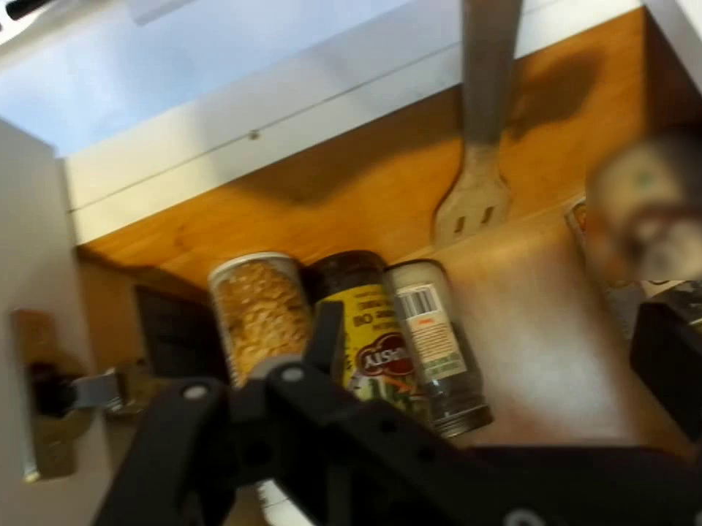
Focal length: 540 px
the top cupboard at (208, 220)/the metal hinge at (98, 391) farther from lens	the top cupboard
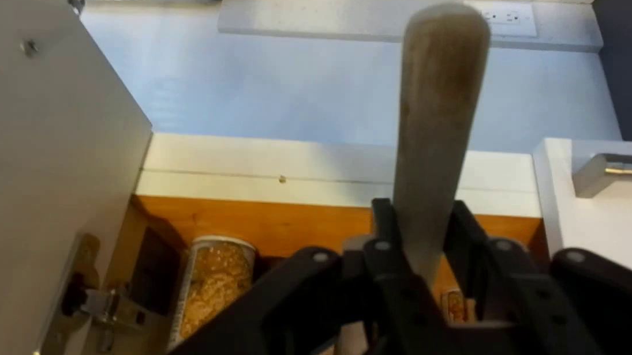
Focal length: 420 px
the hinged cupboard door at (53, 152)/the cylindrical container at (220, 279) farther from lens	the cylindrical container
